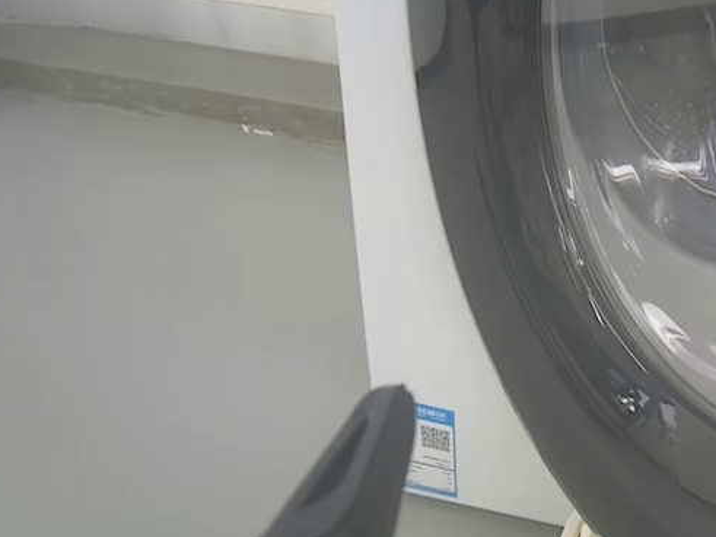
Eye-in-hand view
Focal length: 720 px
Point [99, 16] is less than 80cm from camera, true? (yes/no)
no

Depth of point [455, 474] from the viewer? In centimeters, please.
Point [455, 474] sits about 60.4cm away.

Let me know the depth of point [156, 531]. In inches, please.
About 25.3in.

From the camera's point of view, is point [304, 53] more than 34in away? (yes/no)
yes

